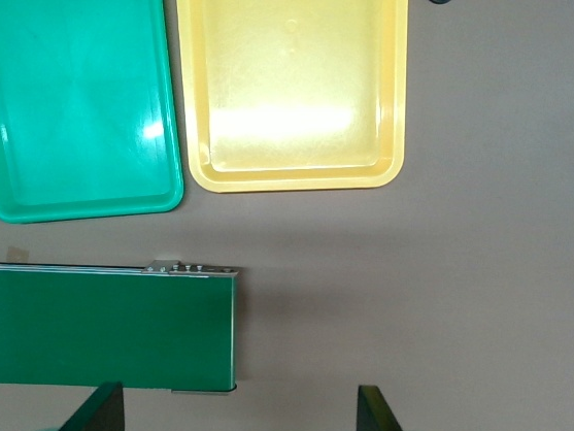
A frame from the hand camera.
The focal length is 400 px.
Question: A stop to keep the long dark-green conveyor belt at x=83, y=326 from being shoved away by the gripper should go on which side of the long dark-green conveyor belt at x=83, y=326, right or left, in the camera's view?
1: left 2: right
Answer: 1

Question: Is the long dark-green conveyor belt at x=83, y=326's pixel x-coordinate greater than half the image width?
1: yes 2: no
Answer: 2

